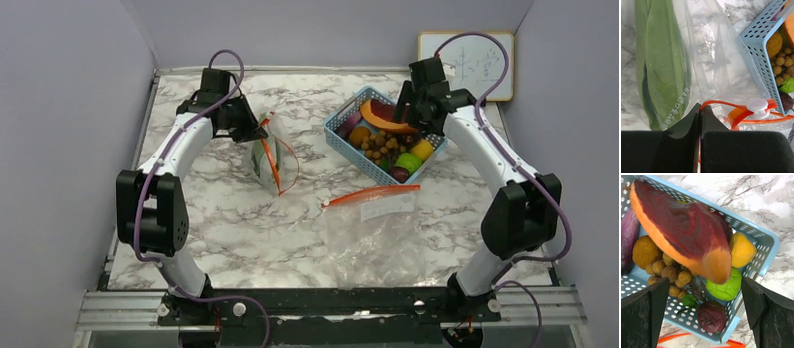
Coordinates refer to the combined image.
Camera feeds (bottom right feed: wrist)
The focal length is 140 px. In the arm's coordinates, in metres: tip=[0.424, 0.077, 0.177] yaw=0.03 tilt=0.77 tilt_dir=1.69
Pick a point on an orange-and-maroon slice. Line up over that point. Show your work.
Orange-and-maroon slice: at (682, 232)
Where the gripper would land: (705, 279)
Offset right in the picture ≈ -0.031 m
Offset up in the picture ≈ 0.051 m
Picture right, in the arm's axes = (cos(yaw), sin(yaw)) = (cos(0.03), sin(0.03)) = (1.000, 0.030)
Picture up, in the arm's axes = (-sin(yaw), cos(yaw)) = (-0.030, 1.000)
Move = offset right × picture right + offset up × picture up = -0.031 × (1.000, 0.030) + 0.051 × (-0.030, 1.000) = (-0.033, 0.050) m
New position = tip + move = (0.424, 0.077) + (-0.033, 0.050) = (0.391, 0.127) m
Length of the move = √((-0.033)² + 0.050²) = 0.060 m
Lined up to begin with (within 0.02 m)? 0.060 ≥ 0.02, so no
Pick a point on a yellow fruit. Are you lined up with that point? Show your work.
Yellow fruit: at (741, 250)
Where the gripper would land: (705, 279)
Offset right in the picture ≈ 0.051 m
Offset up in the picture ≈ 0.026 m
Picture right, in the arm's axes = (cos(yaw), sin(yaw)) = (cos(0.03), sin(0.03)) = (1.000, 0.030)
Picture up, in the arm's axes = (-sin(yaw), cos(yaw)) = (-0.030, 1.000)
Move = offset right × picture right + offset up × picture up = 0.051 × (1.000, 0.030) + 0.026 × (-0.030, 1.000) = (0.050, 0.028) m
New position = tip + move = (0.424, 0.077) + (0.050, 0.028) = (0.474, 0.105) m
Length of the move = √(0.050² + 0.028²) = 0.057 m
Lined up (within 0.02 m)? 0.057 ≥ 0.02, so no
